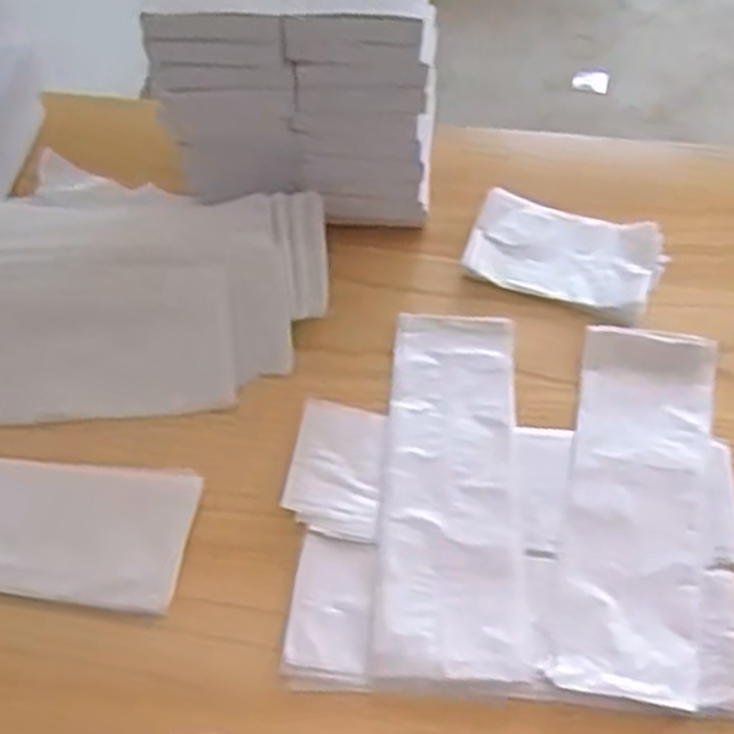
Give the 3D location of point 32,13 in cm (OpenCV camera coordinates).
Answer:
(-42.9, -45.5, 128.2)

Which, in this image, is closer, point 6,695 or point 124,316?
point 6,695

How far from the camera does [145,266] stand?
2.114ft

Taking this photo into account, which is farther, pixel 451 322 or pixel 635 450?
pixel 451 322

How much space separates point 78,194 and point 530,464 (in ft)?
1.216

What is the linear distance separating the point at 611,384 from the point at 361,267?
186mm

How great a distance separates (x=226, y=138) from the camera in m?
0.643

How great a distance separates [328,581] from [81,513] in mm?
155

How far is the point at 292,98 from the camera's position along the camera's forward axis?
0.621 m

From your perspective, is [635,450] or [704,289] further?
[704,289]

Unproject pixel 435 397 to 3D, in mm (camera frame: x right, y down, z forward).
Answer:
(45, 19, 622)

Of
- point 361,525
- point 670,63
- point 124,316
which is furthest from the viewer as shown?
point 670,63

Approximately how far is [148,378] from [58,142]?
0.245 meters

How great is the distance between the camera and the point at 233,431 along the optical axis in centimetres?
61.3

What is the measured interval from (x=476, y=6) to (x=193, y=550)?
3.963 ft

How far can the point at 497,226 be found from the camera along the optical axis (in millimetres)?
691

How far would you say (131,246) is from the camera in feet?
2.123

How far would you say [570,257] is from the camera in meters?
0.672

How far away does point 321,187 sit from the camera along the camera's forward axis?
0.664 metres

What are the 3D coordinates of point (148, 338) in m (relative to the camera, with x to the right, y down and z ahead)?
(-0.139, -0.019, 0.635)

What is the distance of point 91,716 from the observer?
1.681ft

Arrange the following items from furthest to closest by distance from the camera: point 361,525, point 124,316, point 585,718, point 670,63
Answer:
point 670,63 → point 124,316 → point 361,525 → point 585,718

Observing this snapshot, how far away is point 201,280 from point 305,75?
0.477 ft
